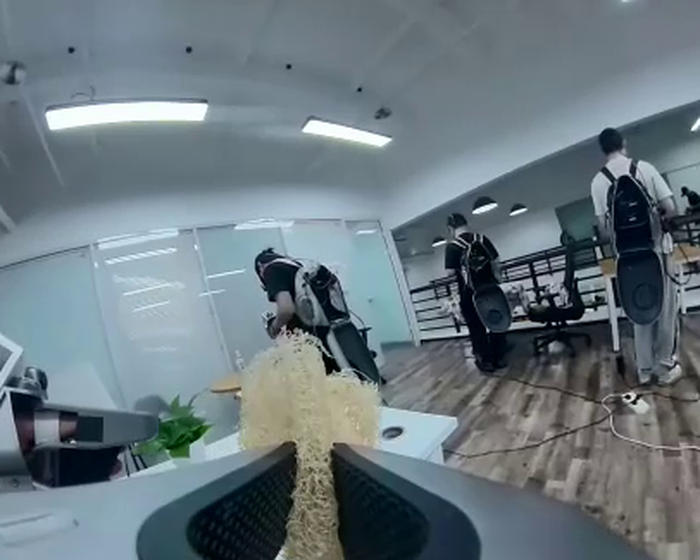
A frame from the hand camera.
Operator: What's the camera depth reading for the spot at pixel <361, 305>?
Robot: About 12.2 ft.
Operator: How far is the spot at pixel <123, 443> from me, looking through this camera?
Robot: About 0.4 ft.
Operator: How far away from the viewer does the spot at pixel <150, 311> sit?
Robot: About 6.8 ft.
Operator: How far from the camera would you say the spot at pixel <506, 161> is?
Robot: About 10.0 ft.
